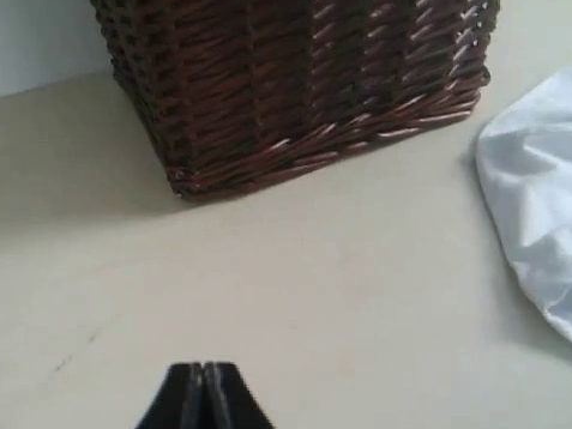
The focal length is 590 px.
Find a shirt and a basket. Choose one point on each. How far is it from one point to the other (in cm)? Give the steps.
Shirt: at (536, 203), depth ≈ 39.1 cm
Basket: at (297, 73), depth ≈ 40.5 cm
Difference across the image ≈ 17.8 cm
Depth difference = 40.5 - 39.1 = 1.4 cm
Total distance = √(difference across the image² + depth difference²) = √(17.8² + 1.4²) = 17.9 cm
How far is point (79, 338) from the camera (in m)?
0.390
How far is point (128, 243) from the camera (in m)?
0.445
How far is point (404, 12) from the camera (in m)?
0.404
